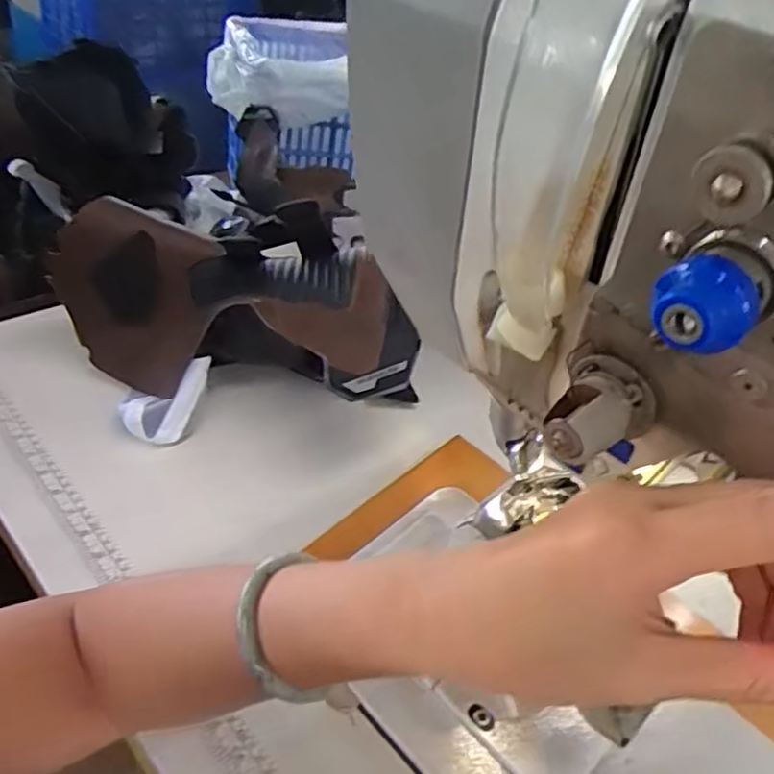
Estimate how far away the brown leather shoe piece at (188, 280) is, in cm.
60.3
